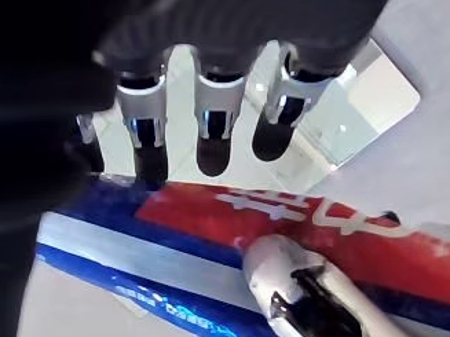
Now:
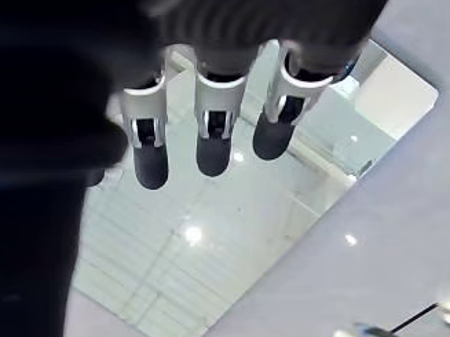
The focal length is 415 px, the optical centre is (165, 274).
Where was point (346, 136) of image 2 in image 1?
[335, 125]
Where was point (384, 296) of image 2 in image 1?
hidden
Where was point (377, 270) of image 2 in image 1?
hidden
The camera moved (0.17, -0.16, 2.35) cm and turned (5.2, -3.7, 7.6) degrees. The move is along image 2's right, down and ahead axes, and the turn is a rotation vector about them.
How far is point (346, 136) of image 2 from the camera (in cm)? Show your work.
Match in image 1: (335, 125)
Lens distortion: small
Corrected for the turn = (335, 125) rotated by (-5.2, 3.7, -7.6) degrees = (342, 140)
Parallax in x = 342 - 346 = -4 px, too small to triangulate
Depth by eye ≈ 48.0 cm
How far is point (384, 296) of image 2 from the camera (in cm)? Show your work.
Match in image 1: hidden, so can't triangulate
Depth by eye ≈ 57.6 cm
